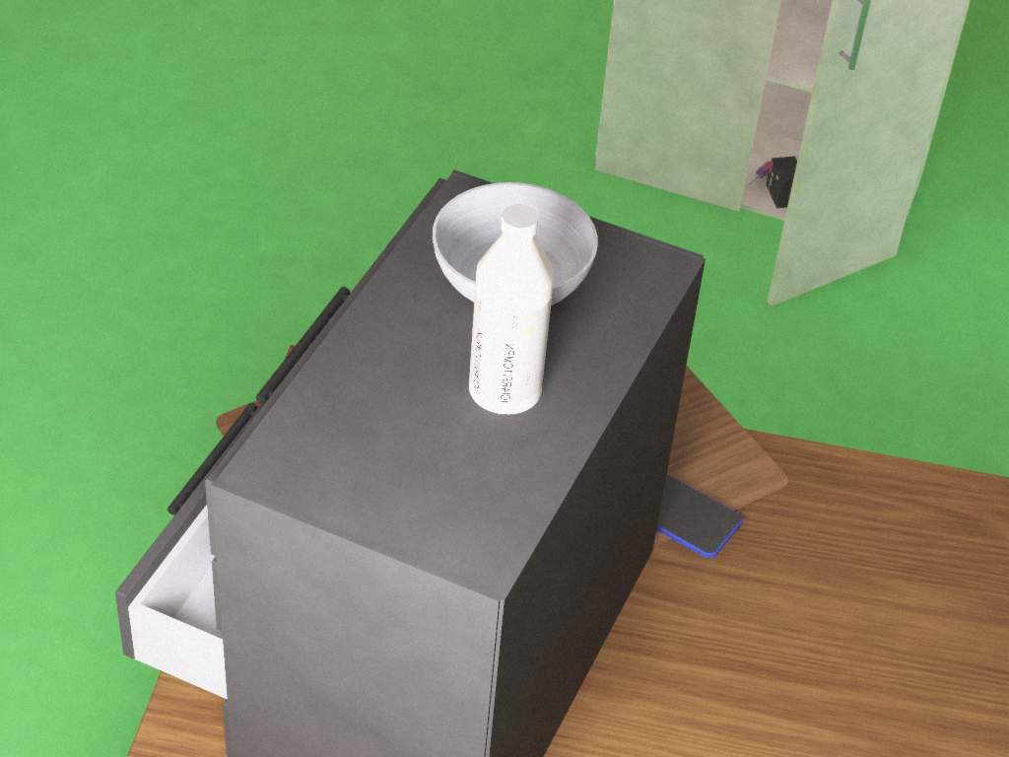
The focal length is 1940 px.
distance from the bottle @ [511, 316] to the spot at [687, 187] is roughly 7 ft
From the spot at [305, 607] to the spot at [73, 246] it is 6 ft.
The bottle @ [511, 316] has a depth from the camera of 5 ft.
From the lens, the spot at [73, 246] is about 11 ft away.
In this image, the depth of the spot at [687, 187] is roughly 12 ft.
